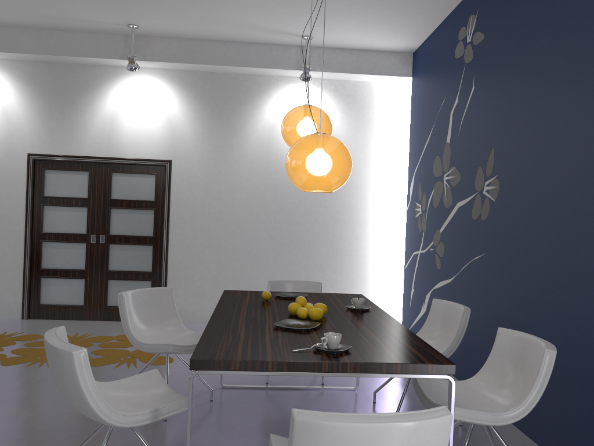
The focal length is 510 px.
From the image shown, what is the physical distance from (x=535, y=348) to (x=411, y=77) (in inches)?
177

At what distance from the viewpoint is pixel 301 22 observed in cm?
555

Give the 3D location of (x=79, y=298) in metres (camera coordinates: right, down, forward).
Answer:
(-2.74, 0.95, 6.47)

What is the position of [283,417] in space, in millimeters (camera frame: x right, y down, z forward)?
(-91, 1347, 3571)

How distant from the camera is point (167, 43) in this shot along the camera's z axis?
6193 mm

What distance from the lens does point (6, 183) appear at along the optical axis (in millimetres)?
6364

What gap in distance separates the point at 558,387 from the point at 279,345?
1.83 meters

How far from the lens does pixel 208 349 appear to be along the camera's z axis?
2273 millimetres

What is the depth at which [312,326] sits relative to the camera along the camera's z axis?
2.79 meters

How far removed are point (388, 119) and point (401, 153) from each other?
48 cm

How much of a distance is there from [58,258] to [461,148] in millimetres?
4955

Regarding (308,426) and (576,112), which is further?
(576,112)

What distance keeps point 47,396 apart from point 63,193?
3311 millimetres

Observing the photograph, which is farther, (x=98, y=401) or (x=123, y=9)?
(x=123, y=9)

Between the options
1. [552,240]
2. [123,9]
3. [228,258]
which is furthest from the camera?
[228,258]

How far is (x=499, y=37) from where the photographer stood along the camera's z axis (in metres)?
4.04

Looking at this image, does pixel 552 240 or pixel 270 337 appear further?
pixel 552 240

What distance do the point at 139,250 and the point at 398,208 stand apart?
338 centimetres

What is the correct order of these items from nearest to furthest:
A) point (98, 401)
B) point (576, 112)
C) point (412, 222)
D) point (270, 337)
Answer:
point (98, 401)
point (270, 337)
point (576, 112)
point (412, 222)

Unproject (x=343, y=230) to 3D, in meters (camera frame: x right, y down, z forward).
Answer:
(0.61, 0.09, 6.67)

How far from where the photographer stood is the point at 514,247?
3.67m

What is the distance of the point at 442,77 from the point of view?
5318mm

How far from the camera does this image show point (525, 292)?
350 centimetres
